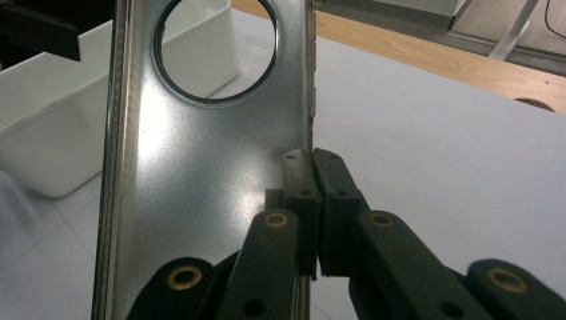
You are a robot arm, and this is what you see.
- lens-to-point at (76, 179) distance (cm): 29.2
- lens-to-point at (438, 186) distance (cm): 26.1
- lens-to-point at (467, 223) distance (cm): 23.7
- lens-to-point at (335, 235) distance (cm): 7.7
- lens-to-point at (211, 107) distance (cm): 11.7
